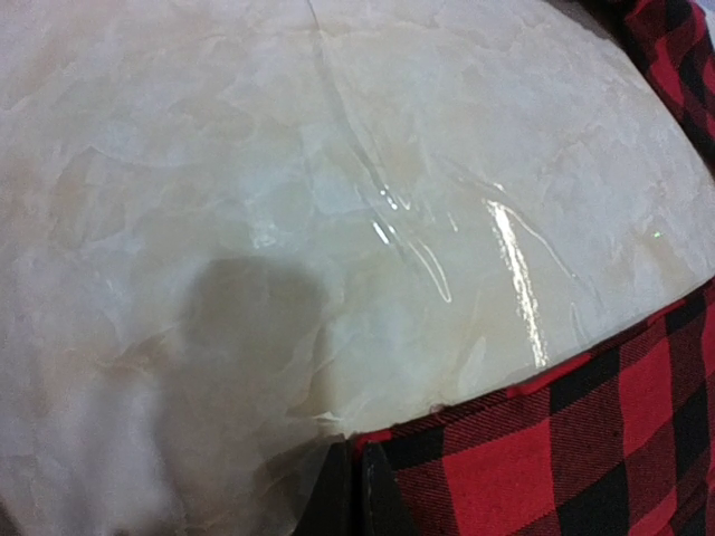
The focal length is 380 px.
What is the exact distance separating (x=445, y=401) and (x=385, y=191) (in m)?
0.064

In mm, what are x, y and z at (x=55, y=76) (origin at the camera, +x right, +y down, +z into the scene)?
(-103, -64, 92)

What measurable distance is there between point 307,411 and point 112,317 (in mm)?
59

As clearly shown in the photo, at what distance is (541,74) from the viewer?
5.31 inches

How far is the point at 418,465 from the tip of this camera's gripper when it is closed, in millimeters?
19

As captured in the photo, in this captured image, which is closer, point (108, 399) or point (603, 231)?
point (108, 399)

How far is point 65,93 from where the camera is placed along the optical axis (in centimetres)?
9.2

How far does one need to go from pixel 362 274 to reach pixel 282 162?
0.129 feet

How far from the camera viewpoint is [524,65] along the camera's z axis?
5.24 inches

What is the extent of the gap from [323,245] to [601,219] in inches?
4.36

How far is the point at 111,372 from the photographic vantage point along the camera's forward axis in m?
0.086

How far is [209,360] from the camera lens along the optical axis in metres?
0.093

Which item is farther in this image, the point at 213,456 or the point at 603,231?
the point at 603,231

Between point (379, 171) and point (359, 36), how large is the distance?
5.3 centimetres

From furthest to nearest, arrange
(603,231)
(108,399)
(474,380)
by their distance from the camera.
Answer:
(603,231) > (474,380) > (108,399)

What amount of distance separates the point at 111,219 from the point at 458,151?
0.357 feet

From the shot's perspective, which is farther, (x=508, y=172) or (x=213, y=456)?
(x=508, y=172)

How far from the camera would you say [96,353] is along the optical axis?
8.6 cm

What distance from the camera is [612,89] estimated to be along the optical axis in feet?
0.482

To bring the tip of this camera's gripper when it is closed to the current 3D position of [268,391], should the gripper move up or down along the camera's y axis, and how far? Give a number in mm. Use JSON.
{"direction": "up", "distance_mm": 19}

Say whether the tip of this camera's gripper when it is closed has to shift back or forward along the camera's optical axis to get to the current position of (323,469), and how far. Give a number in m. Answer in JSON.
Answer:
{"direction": "back", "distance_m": 0.017}

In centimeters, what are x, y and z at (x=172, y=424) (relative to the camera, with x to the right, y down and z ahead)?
(-4.9, 4.4, 8.8)

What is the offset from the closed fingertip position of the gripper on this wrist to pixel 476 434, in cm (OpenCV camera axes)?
(3.6, -0.2, 0.8)

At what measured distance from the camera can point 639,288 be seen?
0.427 ft

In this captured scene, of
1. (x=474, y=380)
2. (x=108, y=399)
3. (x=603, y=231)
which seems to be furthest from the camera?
(x=603, y=231)

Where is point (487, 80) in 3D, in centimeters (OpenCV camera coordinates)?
(5.0, -6.9, 12.7)

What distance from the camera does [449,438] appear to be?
9.9cm
